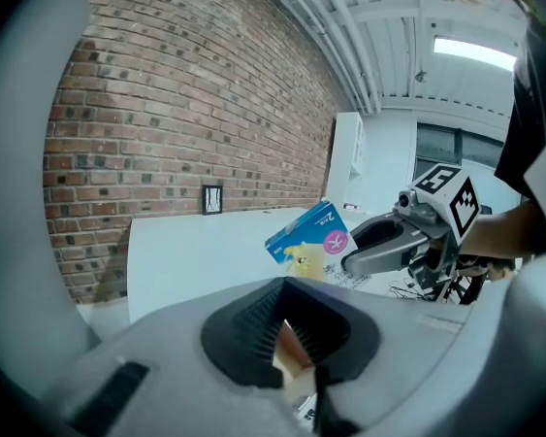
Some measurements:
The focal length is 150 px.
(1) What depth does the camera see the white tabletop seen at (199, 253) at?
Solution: 39.7 centimetres
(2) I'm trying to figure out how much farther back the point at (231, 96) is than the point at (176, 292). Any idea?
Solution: 39.4 centimetres
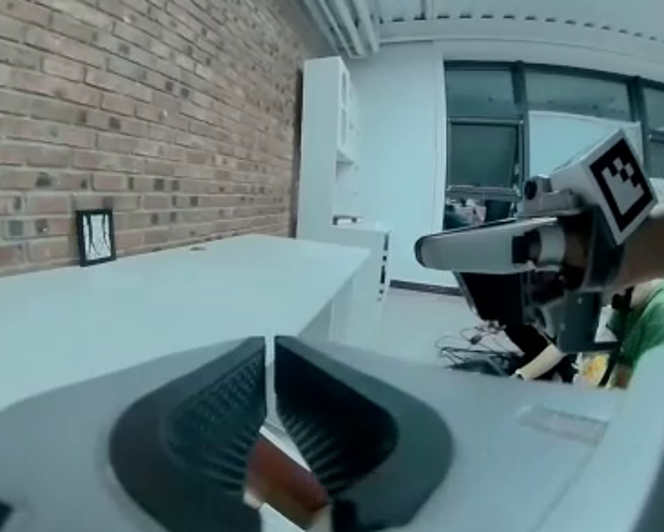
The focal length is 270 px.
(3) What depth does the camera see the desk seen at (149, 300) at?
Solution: 48.0 centimetres
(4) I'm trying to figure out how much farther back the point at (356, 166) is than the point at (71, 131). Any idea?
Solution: 206.6 centimetres
